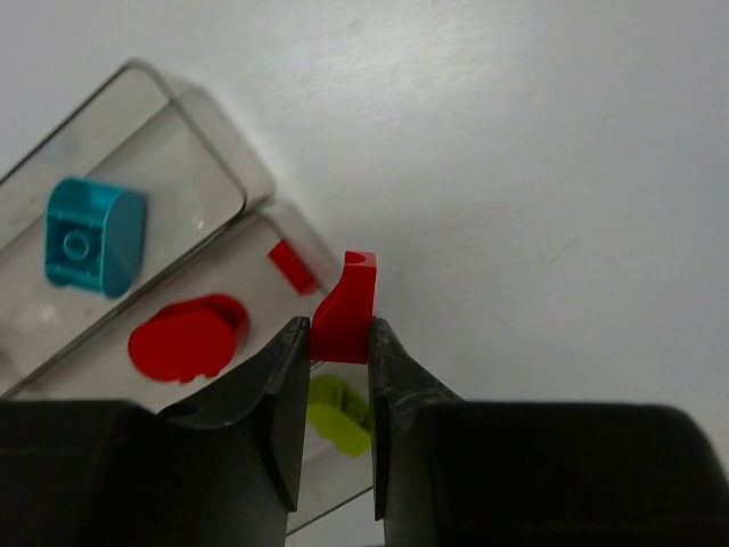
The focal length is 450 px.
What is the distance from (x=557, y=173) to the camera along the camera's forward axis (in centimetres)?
25.2

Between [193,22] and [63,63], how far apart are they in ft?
0.255

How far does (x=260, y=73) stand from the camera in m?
0.243

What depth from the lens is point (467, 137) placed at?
248 mm

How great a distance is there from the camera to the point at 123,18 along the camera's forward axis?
23.8 centimetres

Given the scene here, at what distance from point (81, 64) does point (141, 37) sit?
0.038 meters

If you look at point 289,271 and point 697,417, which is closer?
point 289,271

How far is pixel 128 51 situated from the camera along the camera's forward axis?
24.3 cm

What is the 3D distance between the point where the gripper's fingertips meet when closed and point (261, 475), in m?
0.076

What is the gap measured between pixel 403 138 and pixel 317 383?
157 mm

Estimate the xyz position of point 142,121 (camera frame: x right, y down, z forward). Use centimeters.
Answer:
(-12.1, -8.9, 25.2)

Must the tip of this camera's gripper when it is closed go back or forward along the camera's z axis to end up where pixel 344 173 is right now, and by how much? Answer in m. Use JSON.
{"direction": "forward", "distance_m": 0.107}

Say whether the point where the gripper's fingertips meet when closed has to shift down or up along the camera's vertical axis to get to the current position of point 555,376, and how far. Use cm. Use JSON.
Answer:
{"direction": "down", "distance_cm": 4.7}

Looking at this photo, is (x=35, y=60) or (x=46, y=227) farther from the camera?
(x=35, y=60)

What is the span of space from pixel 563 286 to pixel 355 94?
0.545ft

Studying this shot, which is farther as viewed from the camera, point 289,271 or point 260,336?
point 260,336

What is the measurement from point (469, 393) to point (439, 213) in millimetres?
120

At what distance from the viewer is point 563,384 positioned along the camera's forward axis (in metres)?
0.287

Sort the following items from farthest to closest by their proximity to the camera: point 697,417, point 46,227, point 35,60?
point 697,417 → point 35,60 → point 46,227

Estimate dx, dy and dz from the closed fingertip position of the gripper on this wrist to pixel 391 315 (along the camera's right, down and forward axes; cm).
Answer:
(2.7, 0.6, 12.9)

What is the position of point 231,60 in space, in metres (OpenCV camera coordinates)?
(-0.068, -0.118, 0.242)

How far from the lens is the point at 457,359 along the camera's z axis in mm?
285

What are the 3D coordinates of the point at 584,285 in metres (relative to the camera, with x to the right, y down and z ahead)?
(0.138, 0.005, 0.268)

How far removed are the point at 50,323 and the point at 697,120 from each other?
405mm

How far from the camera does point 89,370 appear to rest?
297mm

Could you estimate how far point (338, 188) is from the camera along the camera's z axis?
259mm

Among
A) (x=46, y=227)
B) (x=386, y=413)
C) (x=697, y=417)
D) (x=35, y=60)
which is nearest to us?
(x=386, y=413)
